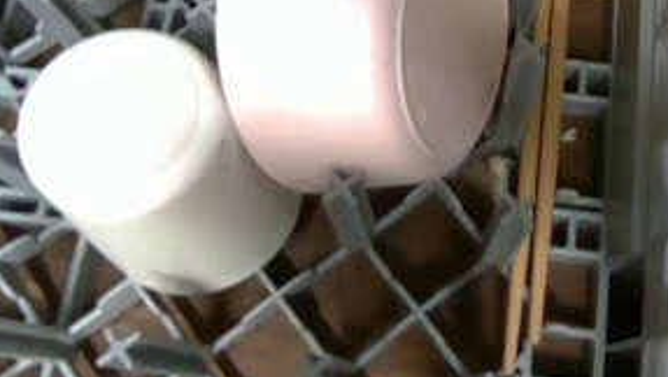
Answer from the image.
The chopsticks near (x=536, y=173) and the small white cup near (x=138, y=161) sit about 0.15 m from each other.
Checking the spot at (x=657, y=331) against the spot at (x=562, y=36), the farther from the camera turns out to be the spot at (x=562, y=36).
The chopsticks near (x=536, y=173) is at a depth of 0.30 m.
The difference in camera distance, the spot at (x=459, y=173) minus the spot at (x=180, y=131), is 0.09 m.
Along the camera's viewing axis, the small white cup near (x=138, y=161) is 0.22 m out.
The spot at (x=252, y=40) appears at a camera distance of 0.21 m.
In camera coordinates, the spot at (x=389, y=333) has a depth of 0.30 m.
The estimated distance from the spot at (x=180, y=131) to the spot at (x=459, y=173) is 0.13 m.
